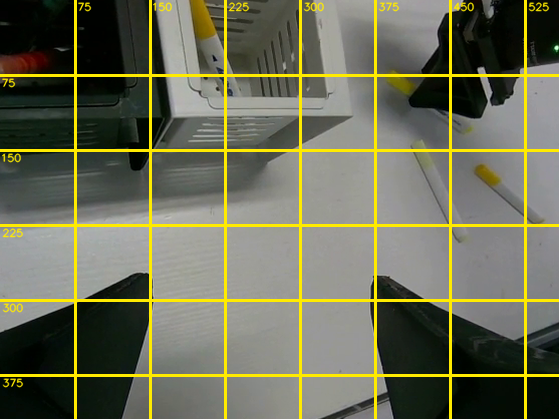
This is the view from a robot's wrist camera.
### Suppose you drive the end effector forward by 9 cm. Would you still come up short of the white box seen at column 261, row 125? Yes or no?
yes

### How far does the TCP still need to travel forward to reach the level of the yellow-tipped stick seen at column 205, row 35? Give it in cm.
16.0

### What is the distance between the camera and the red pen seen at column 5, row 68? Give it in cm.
17.7

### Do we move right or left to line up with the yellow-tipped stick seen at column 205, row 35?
left

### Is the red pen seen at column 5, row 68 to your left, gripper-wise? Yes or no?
yes

